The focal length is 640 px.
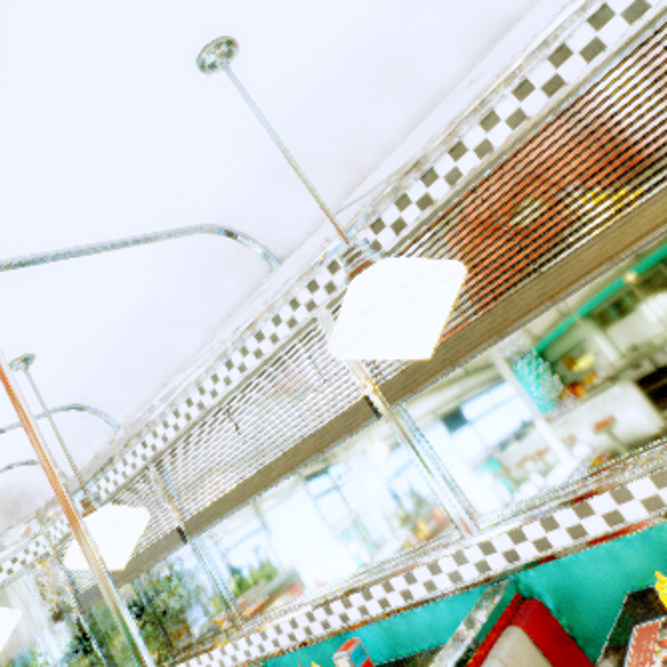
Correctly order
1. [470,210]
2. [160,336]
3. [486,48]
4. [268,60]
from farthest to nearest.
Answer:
[160,336] → [470,210] → [486,48] → [268,60]

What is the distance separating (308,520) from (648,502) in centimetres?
179

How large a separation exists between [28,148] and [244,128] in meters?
0.87

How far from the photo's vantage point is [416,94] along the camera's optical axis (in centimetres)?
247

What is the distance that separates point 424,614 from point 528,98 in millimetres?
2428

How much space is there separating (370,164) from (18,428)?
2941 millimetres

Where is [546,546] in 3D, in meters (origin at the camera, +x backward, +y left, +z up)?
(-2.82, -0.85, -0.85)

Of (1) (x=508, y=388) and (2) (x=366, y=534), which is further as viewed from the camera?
(2) (x=366, y=534)

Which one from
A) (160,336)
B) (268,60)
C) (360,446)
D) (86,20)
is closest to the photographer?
(86,20)

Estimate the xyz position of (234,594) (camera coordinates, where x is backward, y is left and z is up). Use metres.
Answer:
(-4.29, 0.65, -1.65)

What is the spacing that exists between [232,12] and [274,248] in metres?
1.47

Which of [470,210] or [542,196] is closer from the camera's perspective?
[542,196]

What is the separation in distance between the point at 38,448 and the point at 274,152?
149cm

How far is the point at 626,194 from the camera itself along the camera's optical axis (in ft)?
7.35

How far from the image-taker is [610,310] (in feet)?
8.01

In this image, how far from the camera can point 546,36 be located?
2.14 meters

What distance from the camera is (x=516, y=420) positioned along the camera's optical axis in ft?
9.14

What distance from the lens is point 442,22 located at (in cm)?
227

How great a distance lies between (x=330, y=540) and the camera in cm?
363

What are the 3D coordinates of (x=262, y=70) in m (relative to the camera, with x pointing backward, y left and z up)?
(-2.09, 0.25, 0.90)

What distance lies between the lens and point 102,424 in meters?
4.46

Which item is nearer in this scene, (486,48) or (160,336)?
(486,48)

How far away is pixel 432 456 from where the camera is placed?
3.07 meters
